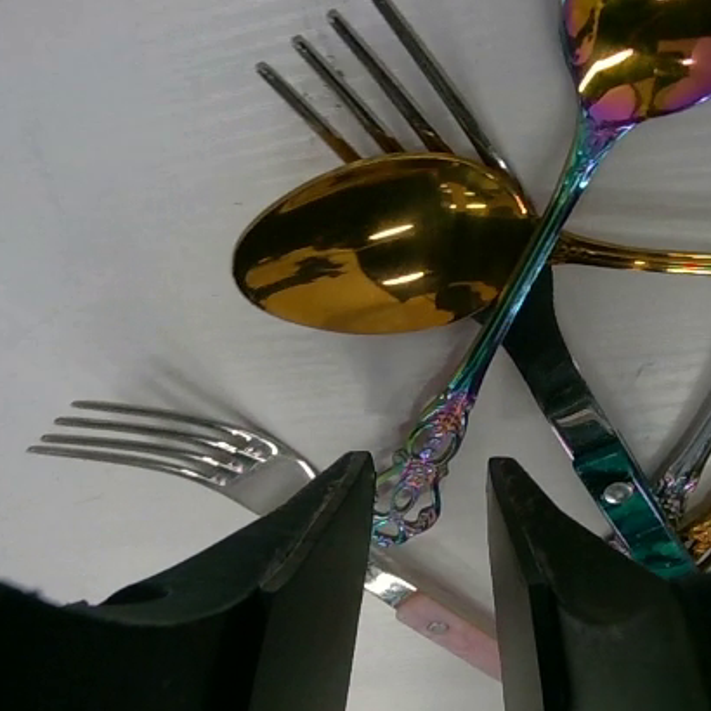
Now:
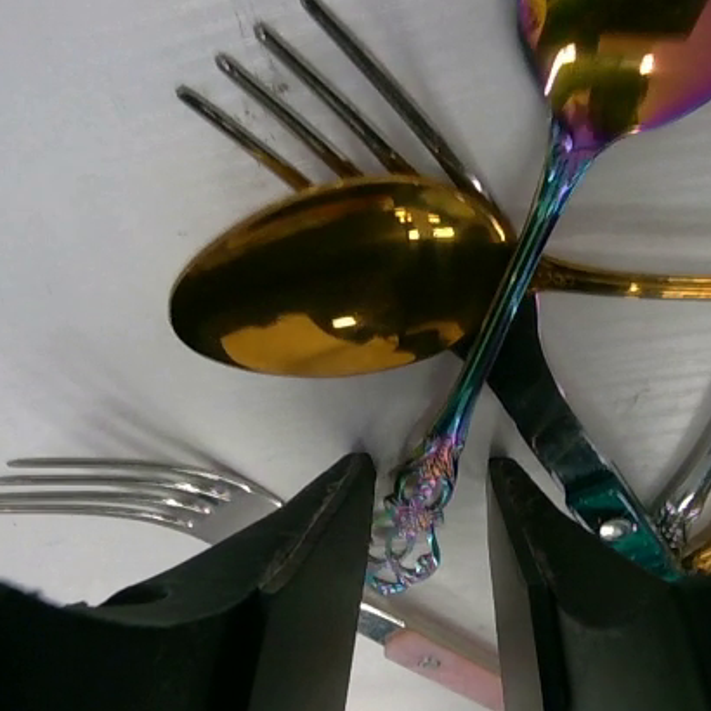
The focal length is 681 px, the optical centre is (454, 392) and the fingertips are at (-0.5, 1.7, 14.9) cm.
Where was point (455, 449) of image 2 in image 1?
[467, 405]
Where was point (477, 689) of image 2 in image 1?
[482, 656]
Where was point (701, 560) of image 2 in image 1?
[697, 531]
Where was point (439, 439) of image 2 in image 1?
[453, 395]
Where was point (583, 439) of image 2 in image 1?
[591, 407]
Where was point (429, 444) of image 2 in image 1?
[443, 400]
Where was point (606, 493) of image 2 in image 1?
[610, 456]
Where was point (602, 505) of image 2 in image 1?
[606, 468]
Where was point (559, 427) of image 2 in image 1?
[569, 393]
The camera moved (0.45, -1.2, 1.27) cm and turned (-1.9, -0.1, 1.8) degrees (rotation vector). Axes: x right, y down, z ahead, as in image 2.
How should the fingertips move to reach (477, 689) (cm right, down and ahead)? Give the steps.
In image 1: (482, 656)
Lens distortion: small
Corrected for the turn = (482, 656) rotated by (1.9, 0.1, -1.8) degrees = (491, 629)
Shift in y = 629 − 689 = -60 px
Pixels from centre = 629 − 392 = 237 px
Depth = (focal length × move down − pixels from centre × move ahead) ÷ shift = (681 × (-1.2) − 237 × 1.27) ÷ (-60) = (-817.2 − 300.99) ÷ (-60) = -1118.19 ÷ (-60) = 18.6 cm
Right of the camera = (x − centre x) × depth ÷ focal length = (477 − 454) × 18.6 ÷ 681 = 0.6 cm
Down from the camera = (y − centre y) × depth ÷ focal length = (689 − 392) × 18.6 ÷ 681 = 8.1 cm
From the fingertips = (right, down, depth) − fingertips = (0.6, 8.1, 18.6) − (-0.5, 1.7, 14.9) = (1.1, 6.4, 3.7) cm
Would closing now pinch that exact spot? no
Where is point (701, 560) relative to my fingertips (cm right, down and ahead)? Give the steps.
In image 1: (697, 531)
Lens distortion: small
Corrected for the turn = (697, 531) rotated by (1.9, 0.1, -1.8) degrees = (701, 500)
Shift in y = 500 − 560 = -60 px
Pixels from centre = 500 − 392 = 108 px
Depth = (focal length × move down − pixels from centre × move ahead) ÷ shift = (681 × (-1.2) − 108 × 1.27) ÷ (-60) = (-817.2 − 137.16) ÷ (-60) = -954.36 ÷ (-60) = 15.9 cm
Right of the camera = (x − centre x) × depth ÷ focal length = (701 − 454) × 15.9 ÷ 681 = 5.8 cm
Down from the camera = (y − centre y) × depth ÷ focal length = (560 − 392) × 15.9 ÷ 681 = 3.9 cm
From the fingertips = (right, down, depth) − fingertips = (5.8, 3.9, 15.9) − (-0.5, 1.7, 14.9) = (6.3, 2.2, 1.0) cm
Would closing now pinch that exact spot? no
